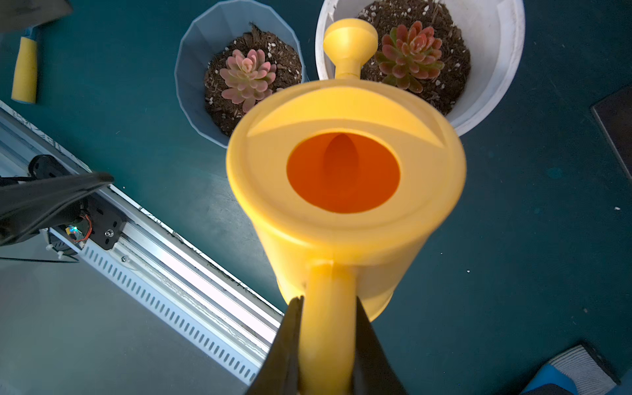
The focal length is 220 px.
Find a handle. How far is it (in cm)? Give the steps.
Pixel: (328, 321)
Endpoints: (300, 328), (355, 330)
Span in the image = √((355 - 300)² + (330 - 328)²) = 55 px
Actual span ≈ 1.4 cm
Distance = focal length × actual span / span in the image = 220 × 1.4 / 55 = 5.6 cm
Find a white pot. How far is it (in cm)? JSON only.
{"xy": [490, 21], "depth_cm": 19.8}
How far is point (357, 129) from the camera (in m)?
0.092
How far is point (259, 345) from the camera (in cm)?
38.8
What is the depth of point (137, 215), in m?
0.398
